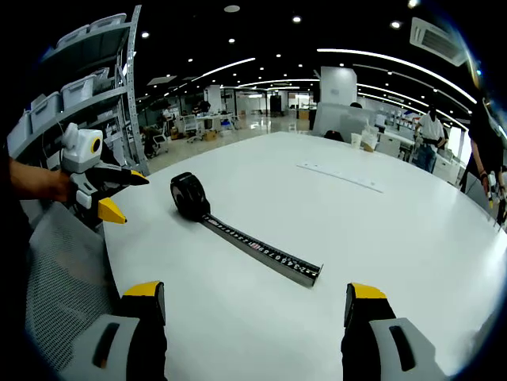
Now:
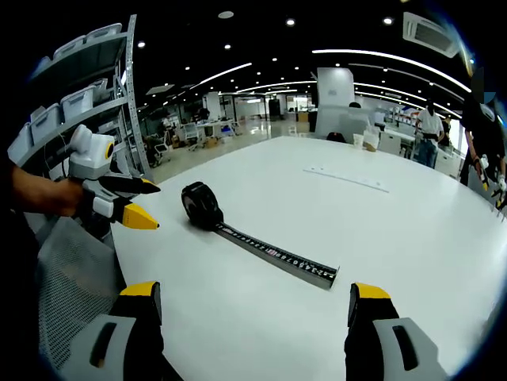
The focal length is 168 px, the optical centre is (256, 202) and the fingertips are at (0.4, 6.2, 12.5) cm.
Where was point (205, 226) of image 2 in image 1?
[192, 217]
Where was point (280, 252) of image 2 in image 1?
[263, 246]
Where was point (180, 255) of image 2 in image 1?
[165, 246]
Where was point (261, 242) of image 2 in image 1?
[244, 235]
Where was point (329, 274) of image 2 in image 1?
[311, 272]
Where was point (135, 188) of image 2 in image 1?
[124, 179]
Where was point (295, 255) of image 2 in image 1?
[277, 250]
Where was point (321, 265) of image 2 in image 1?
[304, 262]
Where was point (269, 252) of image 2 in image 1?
[252, 246]
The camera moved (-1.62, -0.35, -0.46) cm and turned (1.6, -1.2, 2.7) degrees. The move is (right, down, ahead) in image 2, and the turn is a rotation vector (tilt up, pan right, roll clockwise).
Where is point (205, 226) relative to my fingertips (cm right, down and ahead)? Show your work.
Match in image 1: (192, 217)
Lens distortion: small
With the camera's turn undone = (192, 217) rotated by (-1.6, 1.2, -2.7) degrees = (197, 225)
Shift in x = 197 - 205 = -8 px, too small to triangulate
Estimated depth ≈ 31.9 cm
Right of the camera ≈ -10.0 cm
Down from the camera ≈ 4.8 cm
Offset = (right, down, depth) - fingertips = (-10.0, 4.8, 31.9) - (0.4, 6.2, 12.5) = (-10.4, -1.4, 19.4) cm
Between the fingers? no
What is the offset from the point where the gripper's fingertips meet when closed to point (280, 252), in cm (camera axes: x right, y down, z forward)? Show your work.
Match in image 1: (263, 246)
Lens distortion: too large to triangulate
Estimated depth ≈ 24.3 cm
Right of the camera ≈ 3.7 cm
Down from the camera ≈ 7.6 cm
Offset = (right, down, depth) - fingertips = (3.7, 7.6, 24.3) - (0.4, 6.2, 12.5) = (3.3, 1.4, 11.8) cm
Between the fingers? no
